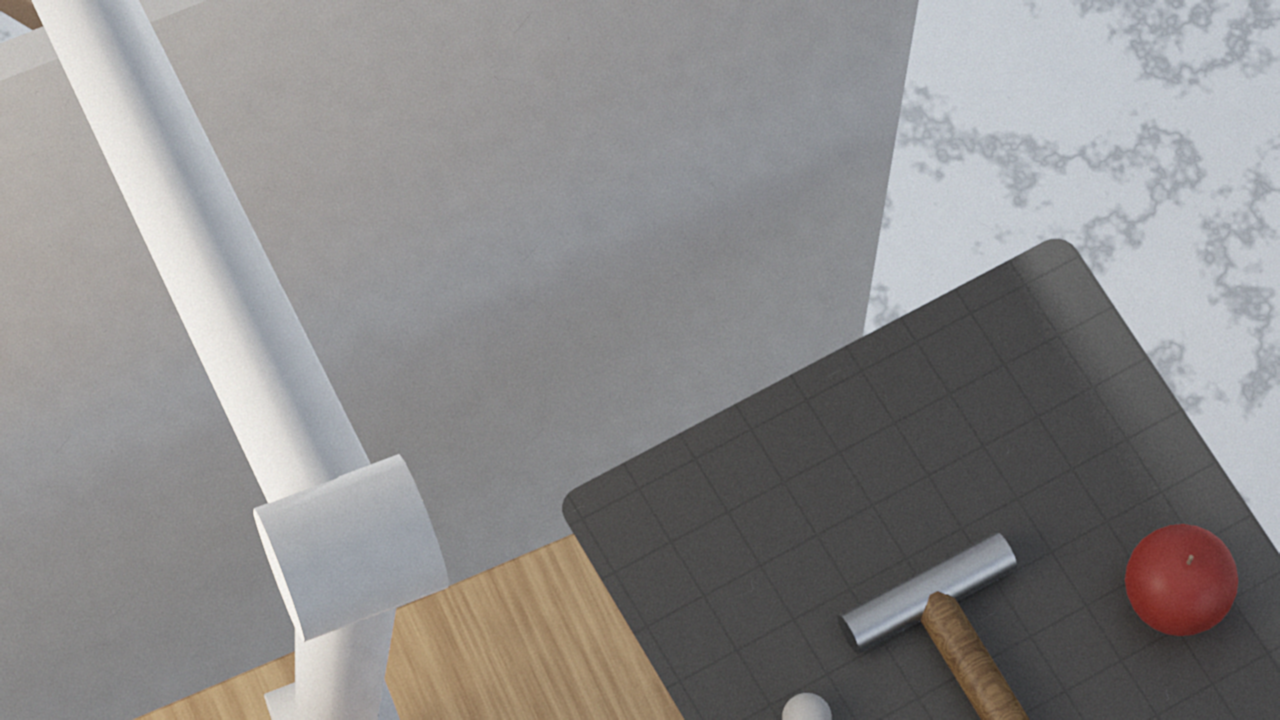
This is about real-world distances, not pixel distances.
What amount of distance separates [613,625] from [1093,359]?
0.34m

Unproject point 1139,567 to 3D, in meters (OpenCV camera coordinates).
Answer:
(0.297, 0.123, 2.345)

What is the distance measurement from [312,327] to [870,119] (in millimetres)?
388

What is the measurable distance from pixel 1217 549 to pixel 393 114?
55.5 centimetres

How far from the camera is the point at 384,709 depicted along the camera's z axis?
6.978 feet

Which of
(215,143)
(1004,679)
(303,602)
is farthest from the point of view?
(1004,679)

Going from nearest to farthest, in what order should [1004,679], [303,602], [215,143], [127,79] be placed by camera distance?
[303,602] < [127,79] < [215,143] < [1004,679]

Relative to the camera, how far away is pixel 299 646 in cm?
180.7

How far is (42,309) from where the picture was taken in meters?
2.26

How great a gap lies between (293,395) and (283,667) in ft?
2.53

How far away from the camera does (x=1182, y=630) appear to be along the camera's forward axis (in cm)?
234.5

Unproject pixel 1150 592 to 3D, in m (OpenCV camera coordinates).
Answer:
(0.302, 0.138, 2.338)

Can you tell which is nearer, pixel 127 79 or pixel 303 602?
pixel 303 602

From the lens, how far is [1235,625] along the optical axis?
7.821 ft

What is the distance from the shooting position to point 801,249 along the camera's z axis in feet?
8.83

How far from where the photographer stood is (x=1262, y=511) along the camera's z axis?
10.209ft

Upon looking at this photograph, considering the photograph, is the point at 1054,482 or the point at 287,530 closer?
the point at 287,530

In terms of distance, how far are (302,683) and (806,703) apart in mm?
503

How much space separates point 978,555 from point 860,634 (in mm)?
87

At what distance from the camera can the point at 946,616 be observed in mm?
2357

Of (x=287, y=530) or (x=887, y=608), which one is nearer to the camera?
(x=287, y=530)

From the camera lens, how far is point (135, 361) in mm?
2380

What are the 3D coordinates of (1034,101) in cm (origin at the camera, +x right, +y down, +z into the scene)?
(32.5, -21.3, 324.7)
